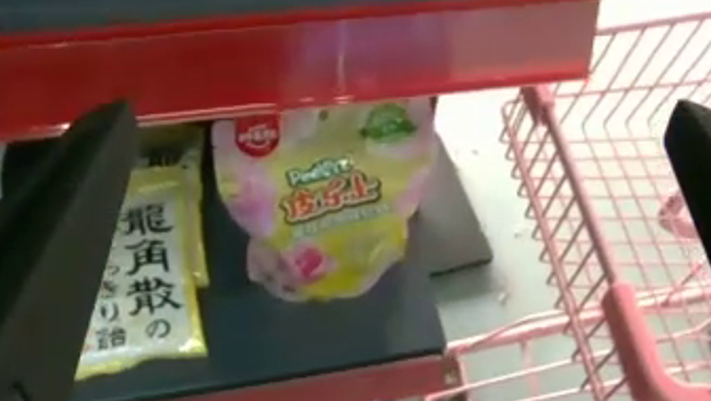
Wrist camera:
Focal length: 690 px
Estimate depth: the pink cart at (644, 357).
Around 16.0 in.

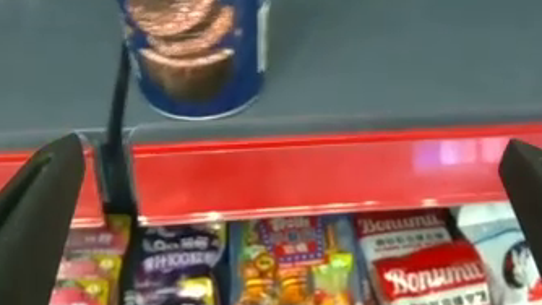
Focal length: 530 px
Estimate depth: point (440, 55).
Around 11.7 in.

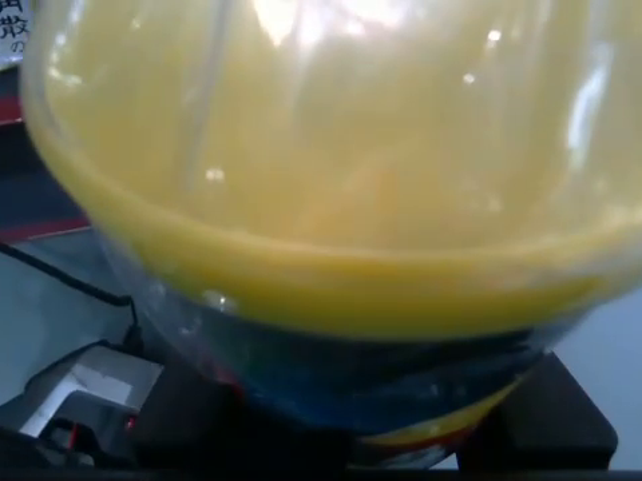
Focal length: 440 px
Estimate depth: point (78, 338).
Around 36.6 in.

